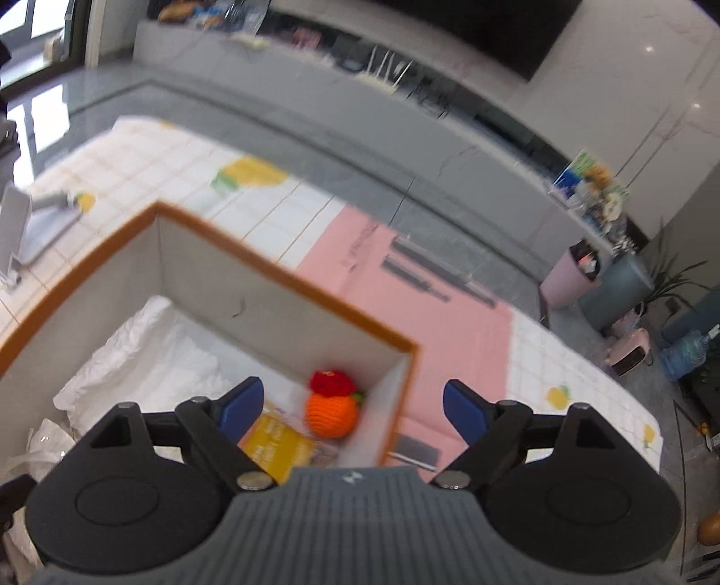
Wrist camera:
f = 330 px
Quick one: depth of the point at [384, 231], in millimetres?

461 mm.

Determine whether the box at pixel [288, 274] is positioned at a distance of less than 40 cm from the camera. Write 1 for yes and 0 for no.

1

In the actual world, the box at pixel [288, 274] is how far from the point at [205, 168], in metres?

0.302 m.

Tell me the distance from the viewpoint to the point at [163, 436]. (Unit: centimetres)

7.7 cm.

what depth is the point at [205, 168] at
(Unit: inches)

16.0 in.

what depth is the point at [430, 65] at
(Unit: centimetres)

132.1 cm.

